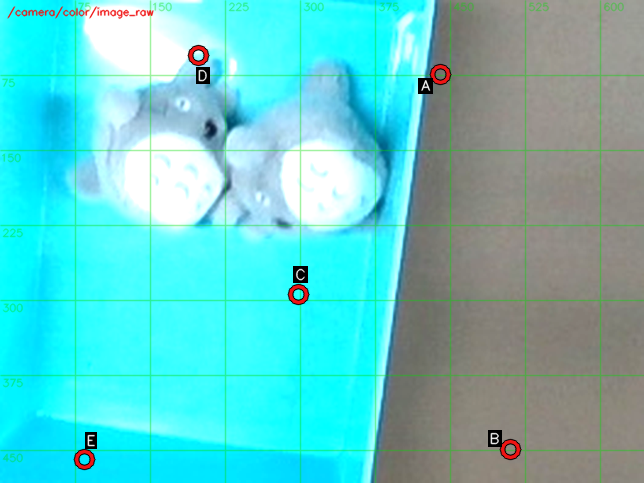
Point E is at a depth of 600 millimetres.
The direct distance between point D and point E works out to 269 millimetres.
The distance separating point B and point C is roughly 175 millimetres.
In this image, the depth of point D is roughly 586 millimetres.
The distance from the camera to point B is 652 millimetres.
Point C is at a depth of 633 millimetres.
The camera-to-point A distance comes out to 610 millimetres.
